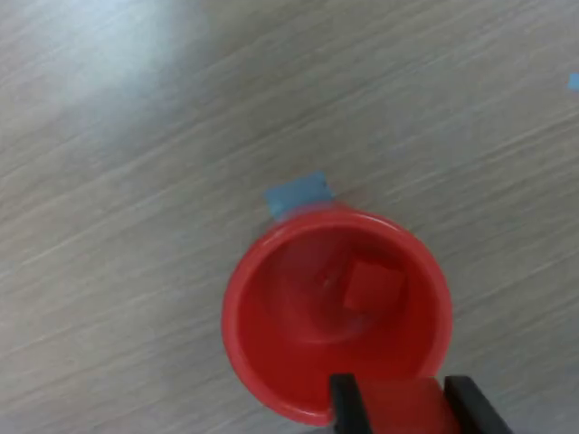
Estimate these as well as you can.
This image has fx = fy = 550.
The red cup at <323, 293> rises 7.5cm from the table.
